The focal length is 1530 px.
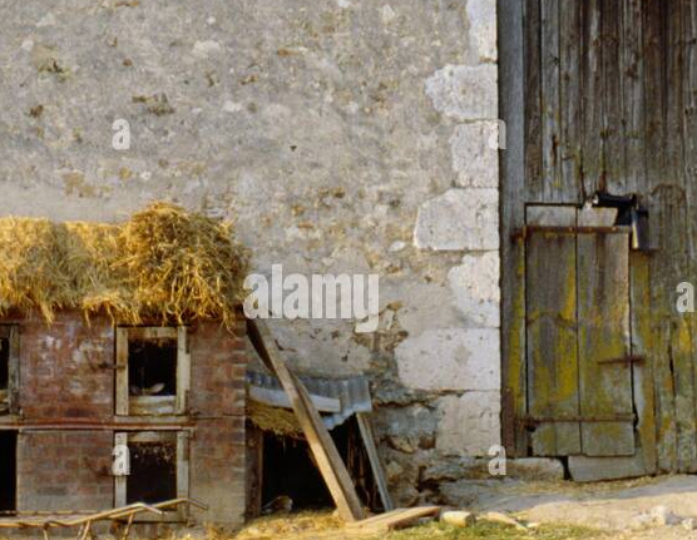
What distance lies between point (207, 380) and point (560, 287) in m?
2.83

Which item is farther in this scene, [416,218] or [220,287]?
[416,218]

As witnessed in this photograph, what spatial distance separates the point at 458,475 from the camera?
10007mm

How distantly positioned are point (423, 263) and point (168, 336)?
6.84ft

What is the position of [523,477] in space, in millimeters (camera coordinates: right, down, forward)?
(1155, 1375, 10094)

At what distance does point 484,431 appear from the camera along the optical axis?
10.1 m

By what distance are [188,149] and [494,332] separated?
7.66ft

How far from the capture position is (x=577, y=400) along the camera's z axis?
10.3 m

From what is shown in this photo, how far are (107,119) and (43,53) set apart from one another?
59cm

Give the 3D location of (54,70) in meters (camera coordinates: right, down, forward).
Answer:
(-1.90, -1.28, 9.94)

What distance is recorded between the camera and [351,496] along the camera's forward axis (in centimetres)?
882

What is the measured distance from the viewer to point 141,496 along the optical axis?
28.6 ft

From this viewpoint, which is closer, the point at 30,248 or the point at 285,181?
the point at 30,248

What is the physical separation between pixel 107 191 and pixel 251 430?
197 cm

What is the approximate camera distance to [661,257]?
10.5 meters

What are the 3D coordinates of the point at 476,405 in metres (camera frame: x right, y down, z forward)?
(0.84, 0.89, 10.07)

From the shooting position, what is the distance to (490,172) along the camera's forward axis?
33.4 feet

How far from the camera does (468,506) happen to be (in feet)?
31.3

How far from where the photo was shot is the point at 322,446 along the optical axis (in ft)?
29.0

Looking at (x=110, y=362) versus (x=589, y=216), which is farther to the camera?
(x=589, y=216)

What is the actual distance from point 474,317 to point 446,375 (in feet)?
1.38
